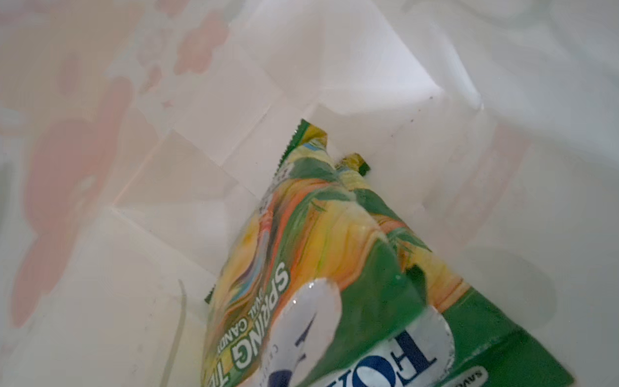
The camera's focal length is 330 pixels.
> Locate a green-yellow Spring Tea packet and estimate the distance from the camera (centimetres). It may not be in the frame, in which case answer "n/a".
(340, 236), 10.2 cm
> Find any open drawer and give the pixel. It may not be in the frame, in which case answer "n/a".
n/a
> How far does the surface at (142, 337) lie from the point of view of this shot (centimetres)?
about 16.3 cm
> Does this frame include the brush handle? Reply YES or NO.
NO
> How far off is the surface at (425, 376) from the surface at (463, 376) (centimetres)?
about 1.4 cm
